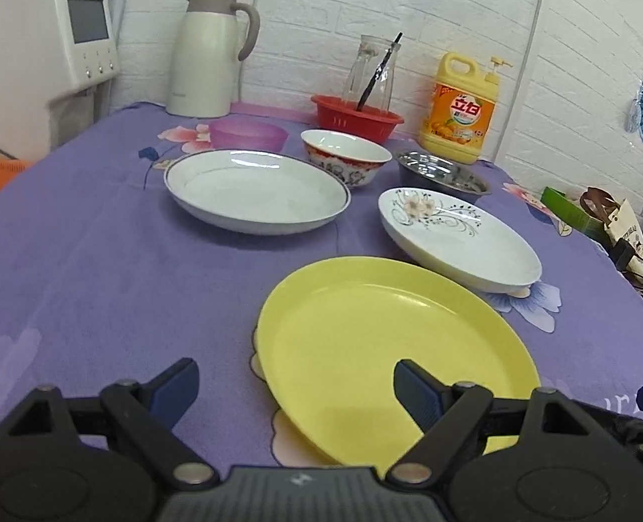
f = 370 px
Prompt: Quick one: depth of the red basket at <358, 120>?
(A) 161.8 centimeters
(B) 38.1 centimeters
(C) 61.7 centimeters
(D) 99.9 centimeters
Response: (C)

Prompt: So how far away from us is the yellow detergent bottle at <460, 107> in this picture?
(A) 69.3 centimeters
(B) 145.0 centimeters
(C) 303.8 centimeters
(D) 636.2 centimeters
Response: (A)

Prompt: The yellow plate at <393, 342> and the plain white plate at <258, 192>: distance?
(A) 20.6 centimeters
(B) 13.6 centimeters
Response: (A)

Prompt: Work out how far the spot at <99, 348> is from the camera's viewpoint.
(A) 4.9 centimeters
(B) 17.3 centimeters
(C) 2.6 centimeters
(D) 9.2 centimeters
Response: (B)

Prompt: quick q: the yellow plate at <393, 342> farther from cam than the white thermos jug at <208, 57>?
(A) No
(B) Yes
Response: (A)

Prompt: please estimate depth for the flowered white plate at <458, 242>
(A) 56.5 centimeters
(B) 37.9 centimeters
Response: (B)

